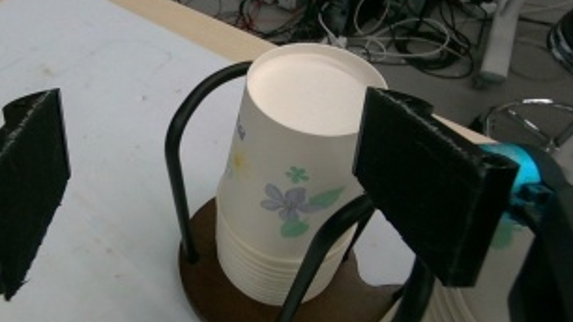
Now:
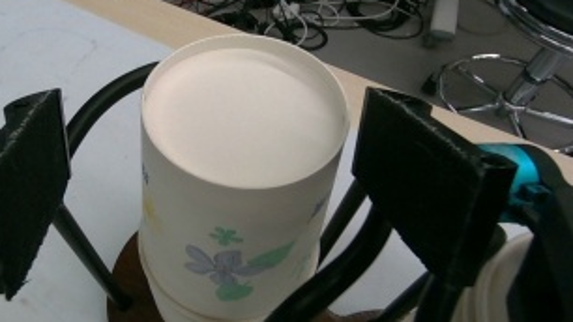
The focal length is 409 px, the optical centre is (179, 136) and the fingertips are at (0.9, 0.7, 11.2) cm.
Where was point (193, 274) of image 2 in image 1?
[266, 211]
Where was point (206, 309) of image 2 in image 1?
[269, 248]
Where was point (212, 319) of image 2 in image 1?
[271, 258]
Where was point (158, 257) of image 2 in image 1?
[237, 202]
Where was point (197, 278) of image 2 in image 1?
[268, 214]
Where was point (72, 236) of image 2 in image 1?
[175, 180]
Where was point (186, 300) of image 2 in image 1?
[253, 241]
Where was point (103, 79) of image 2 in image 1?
[175, 84]
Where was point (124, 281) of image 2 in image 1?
[193, 241]
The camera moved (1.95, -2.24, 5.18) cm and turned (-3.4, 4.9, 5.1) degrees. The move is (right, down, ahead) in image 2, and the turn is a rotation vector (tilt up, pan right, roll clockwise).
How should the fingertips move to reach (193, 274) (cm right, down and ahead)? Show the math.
Same point in image 1: (266, 211)
Lens distortion: small
Without the rotation = (266, 211) rotated by (3.4, -4.9, -5.1) degrees = (235, 179)
Disparity in y = 179 - 274 = -95 px
Pixels from centre = 179 - 136 = 43 px
Depth = (focal length * move down - pixels from centre * move ahead) / disparity = (409 * (-2.24) - 43 * 5.18) / (-95) = (-916.16 - 222.74) / (-95) = -1138.9 / (-95) = 12.0 cm
Right of the camera = (x - centre x) * depth / focal length = (193 - 179) * 12.0 / 409 = 0.4 cm
Down from the camera = (y - centre y) * depth / focal length = (274 - 136) * 12.0 / 409 = 4.0 cm
Offset = (right, down, depth) - fingertips = (0.4, 4.0, 12.0) - (0.9, 0.7, 11.2) = (-0.5, 3.3, 0.8) cm
Between the fingers? no
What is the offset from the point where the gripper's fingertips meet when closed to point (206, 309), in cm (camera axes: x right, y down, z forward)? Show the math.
Same point in image 1: (269, 248)
Lens distortion: small
Without the rotation = (269, 248) rotated by (3.4, -4.9, -5.1) degrees = (240, 214)
Disparity in y = 214 - 309 = -95 px
Pixels from centre = 214 - 136 = 78 px
Depth = (focal length * move down - pixels from centre * move ahead) / disparity = (409 * (-2.24) - 78 * 5.18) / (-95) = (-916.16 - 404.04) / (-95) = -1320.2 / (-95) = 13.9 cm
Right of the camera = (x - centre x) * depth / focal length = (206 - 179) * 13.9 / 409 = 0.9 cm
Down from the camera = (y - centre y) * depth / focal length = (309 - 136) * 13.9 / 409 = 5.9 cm
Offset = (right, down, depth) - fingertips = (0.9, 5.9, 13.9) - (0.9, 0.7, 11.2) = (0.0, 5.2, 2.7) cm
Between the fingers? no
